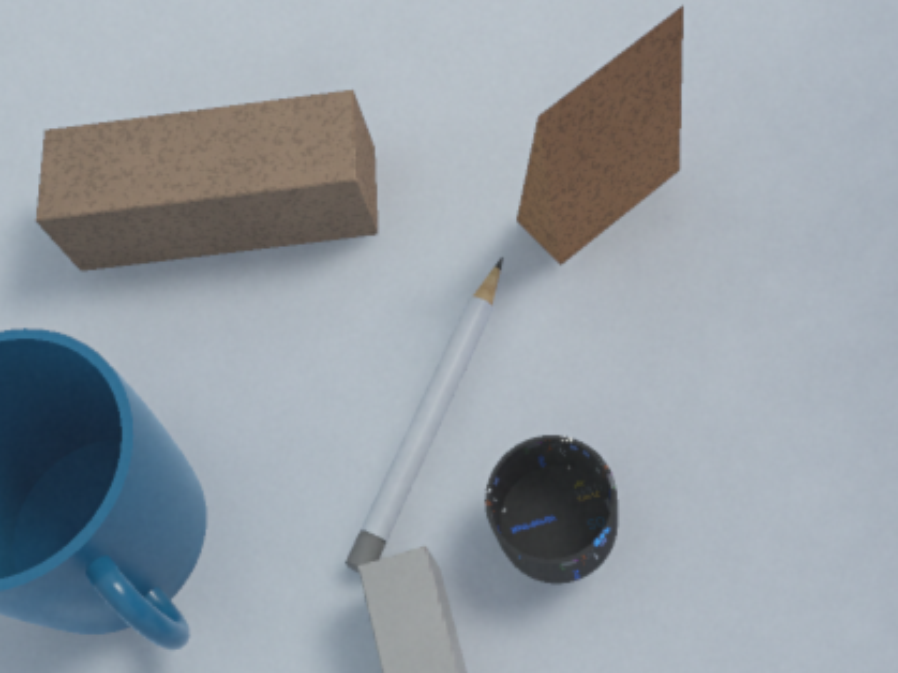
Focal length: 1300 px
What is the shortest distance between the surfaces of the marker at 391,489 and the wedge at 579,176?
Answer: about 1.8 cm
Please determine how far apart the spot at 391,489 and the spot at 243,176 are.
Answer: about 14.9 cm
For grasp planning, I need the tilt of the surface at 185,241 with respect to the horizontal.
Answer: about 90°
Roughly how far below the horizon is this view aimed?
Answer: about 65°
